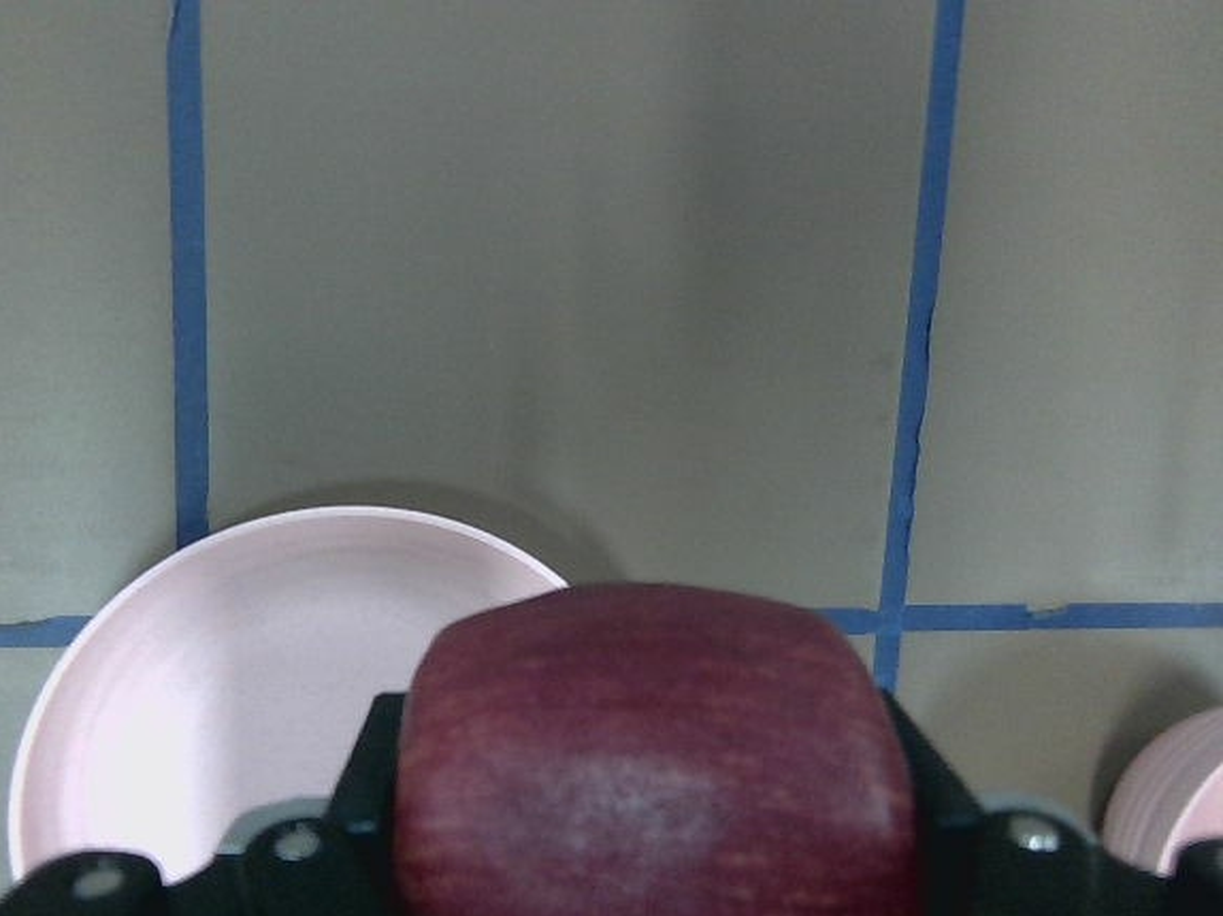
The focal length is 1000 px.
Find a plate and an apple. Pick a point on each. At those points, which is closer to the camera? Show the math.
Plate: at (207, 701), depth ≈ 31.7 cm
Apple: at (657, 810), depth ≈ 11.4 cm
Compare the depths: 11.4 < 31.7
Answer: apple
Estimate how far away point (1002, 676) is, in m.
0.374
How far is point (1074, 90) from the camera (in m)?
0.342
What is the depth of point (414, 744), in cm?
12.6
